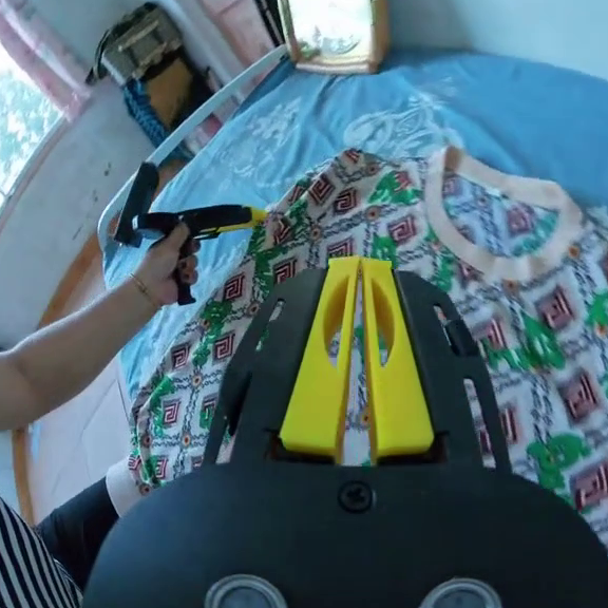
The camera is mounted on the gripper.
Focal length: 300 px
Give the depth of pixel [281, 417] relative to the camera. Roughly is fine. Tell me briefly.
Seen from the camera, pixel [281, 417] lies at a depth of 69 millimeters.
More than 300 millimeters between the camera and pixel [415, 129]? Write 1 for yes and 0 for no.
1
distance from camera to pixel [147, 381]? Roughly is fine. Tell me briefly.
From where the picture was taken, pixel [147, 381] is about 511 millimeters away.
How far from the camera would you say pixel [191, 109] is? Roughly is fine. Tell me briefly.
The z-distance from the camera to pixel [191, 109] is 2028 millimeters.
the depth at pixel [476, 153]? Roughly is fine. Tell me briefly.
The depth of pixel [476, 153] is 356 millimeters.
